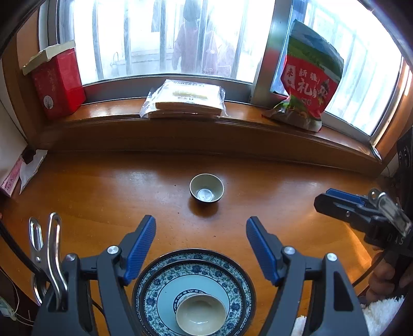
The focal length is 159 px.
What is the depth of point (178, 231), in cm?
25.4
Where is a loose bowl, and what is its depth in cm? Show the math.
Location: (207, 188)
Endpoints: (189, 188), (224, 188)
Size in pixels = 224 - 189 = 35 px
Physical size ≈ 6.2 cm
Depth = focal length × physical size / size in pixels = 159 × 6.2 / 35 = 28.2 cm
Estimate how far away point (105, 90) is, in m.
0.357
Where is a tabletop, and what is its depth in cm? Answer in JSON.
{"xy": [103, 196], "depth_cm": 27.7}
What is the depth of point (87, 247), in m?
0.209
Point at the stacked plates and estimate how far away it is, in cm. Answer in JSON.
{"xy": [194, 290], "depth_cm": 18.3}
